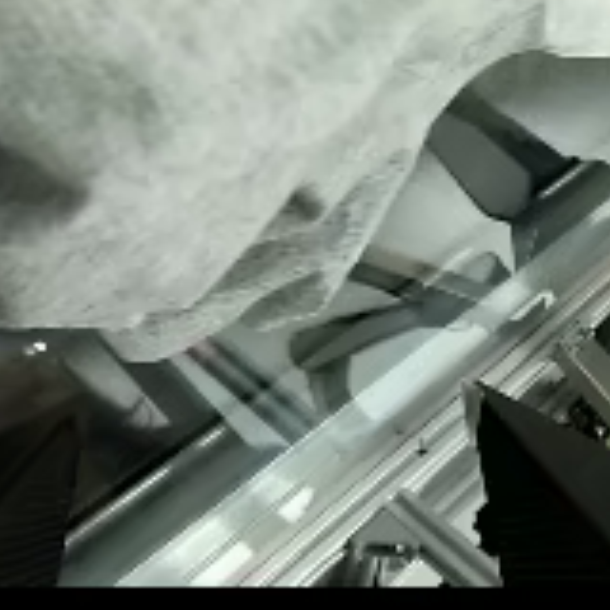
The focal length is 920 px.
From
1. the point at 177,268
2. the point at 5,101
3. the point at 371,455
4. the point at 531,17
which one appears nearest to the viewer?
the point at 5,101

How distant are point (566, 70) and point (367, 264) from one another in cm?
15.8

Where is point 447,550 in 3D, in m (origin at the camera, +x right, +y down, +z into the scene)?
(0.077, 0.134, 0.503)

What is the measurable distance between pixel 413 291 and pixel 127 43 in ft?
0.98

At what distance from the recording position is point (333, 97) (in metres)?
0.20

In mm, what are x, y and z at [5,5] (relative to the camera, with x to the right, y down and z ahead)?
(-50, -50, 150)

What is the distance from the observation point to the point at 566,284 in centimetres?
62.0

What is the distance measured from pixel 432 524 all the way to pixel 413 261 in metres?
0.17

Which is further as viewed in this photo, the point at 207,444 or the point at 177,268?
the point at 207,444

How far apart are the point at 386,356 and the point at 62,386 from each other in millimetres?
196

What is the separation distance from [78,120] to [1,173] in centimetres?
2.5

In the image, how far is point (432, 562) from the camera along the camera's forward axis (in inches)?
19.93

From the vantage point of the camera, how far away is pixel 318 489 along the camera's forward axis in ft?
1.58

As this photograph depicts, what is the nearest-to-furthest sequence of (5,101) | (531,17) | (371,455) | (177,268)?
(5,101) < (177,268) < (531,17) < (371,455)

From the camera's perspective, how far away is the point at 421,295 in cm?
44.9

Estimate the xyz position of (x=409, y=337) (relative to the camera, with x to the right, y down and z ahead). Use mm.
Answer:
(53, 16, 462)

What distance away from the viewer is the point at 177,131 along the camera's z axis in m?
0.17

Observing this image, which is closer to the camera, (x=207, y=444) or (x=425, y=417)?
(x=207, y=444)

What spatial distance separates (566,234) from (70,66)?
1.450 feet

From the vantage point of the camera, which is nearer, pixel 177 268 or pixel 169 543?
pixel 177 268

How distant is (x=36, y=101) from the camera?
0.16 metres

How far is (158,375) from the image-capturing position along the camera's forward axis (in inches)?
13.01

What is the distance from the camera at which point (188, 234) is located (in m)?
0.20
